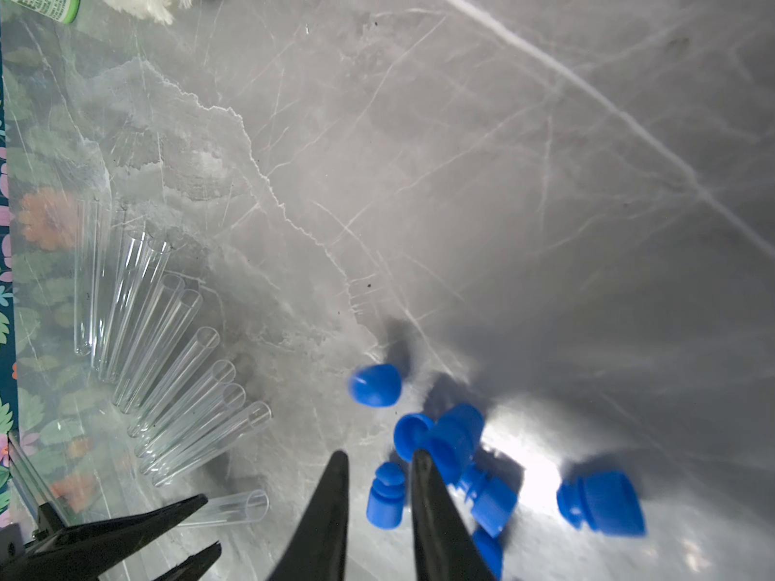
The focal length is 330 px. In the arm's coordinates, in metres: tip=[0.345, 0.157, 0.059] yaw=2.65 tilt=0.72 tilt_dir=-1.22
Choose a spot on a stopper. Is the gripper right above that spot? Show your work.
Stopper: at (385, 495)
Going straight down, the gripper lands at: (419, 428)
Error right in the image: about -0.018 m
Error up in the image: about -0.032 m
Image right, in the arm's axes = (cos(yaw), sin(yaw)) = (cos(2.65), sin(2.65)) = (-0.882, 0.472)
Image up, in the arm's axes = (-sin(yaw), cos(yaw)) = (-0.472, -0.882)
Move = error right * image right + error up * image up = -0.018 * (-0.882, 0.472) + (-0.032) * (-0.472, -0.882) = (0.031, 0.020) m
Target = tip + move = (0.345, 0.157) + (0.031, 0.020) = (0.376, 0.177) m
Length of the move = sqrt(0.031^2 + 0.020^2) = 0.037 m
Lined up (within 0.02 m)? 0.037 >= 0.02, so no
